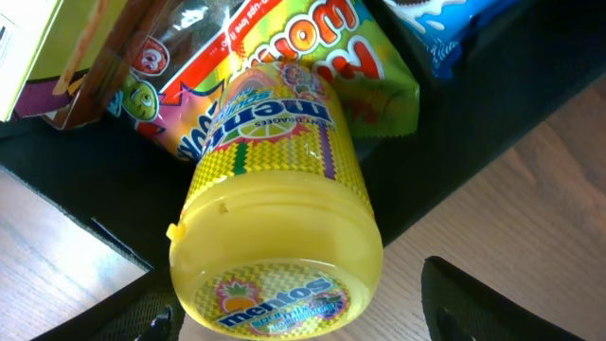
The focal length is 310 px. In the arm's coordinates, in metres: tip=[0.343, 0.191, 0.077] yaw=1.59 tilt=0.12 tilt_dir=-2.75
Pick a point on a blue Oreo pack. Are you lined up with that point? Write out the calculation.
Blue Oreo pack: at (442, 20)
Where the gripper would land: (299, 281)
Offset right in the picture ~ 0.050 m
Offset up in the picture ~ 0.080 m
Picture right, in the arm's axes = (cos(yaw), sin(yaw)) = (cos(1.59), sin(1.59)) = (-0.019, 1.000)
Picture up, in the arm's axes = (-sin(yaw), cos(yaw)) = (-1.000, -0.019)
Move = offset right * picture right + offset up * picture up = 0.050 * (-0.019, 1.000) + 0.080 * (-1.000, -0.019) = (-0.081, 0.048) m
Target = tip + move = (0.343, 0.191) + (-0.081, 0.048) = (0.262, 0.239) m
Distance to move = sqrt((-0.081)**2 + 0.048**2) = 0.094 m
Lined up (within 0.02 m)? 0.094 >= 0.02, so no
